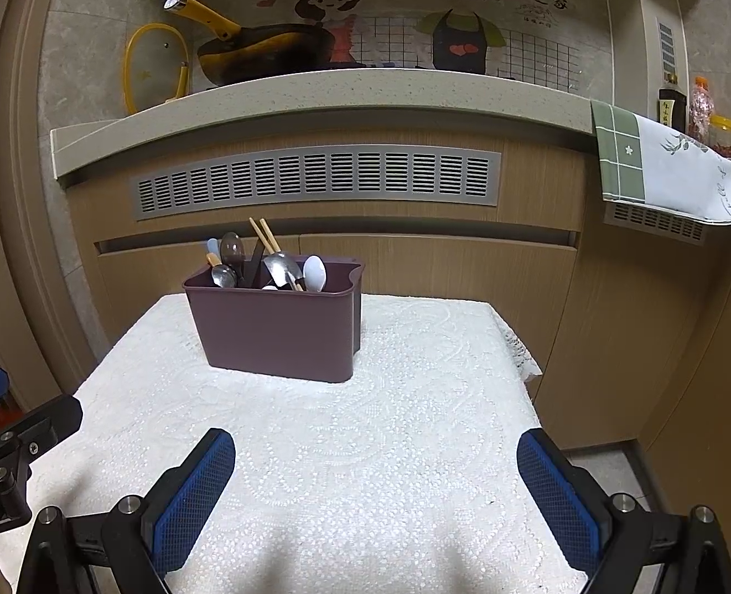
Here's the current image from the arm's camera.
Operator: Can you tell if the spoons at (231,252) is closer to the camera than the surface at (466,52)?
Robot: Yes
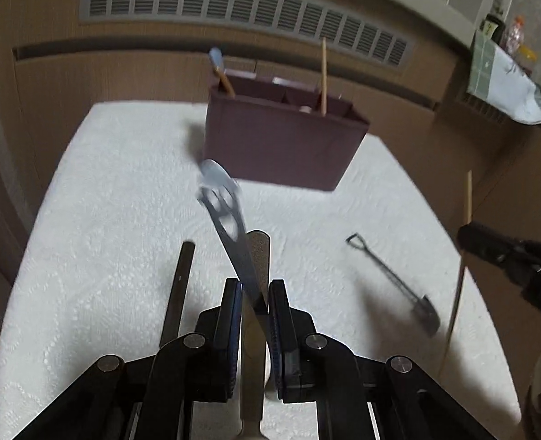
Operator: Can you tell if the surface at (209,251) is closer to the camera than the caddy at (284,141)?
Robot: Yes
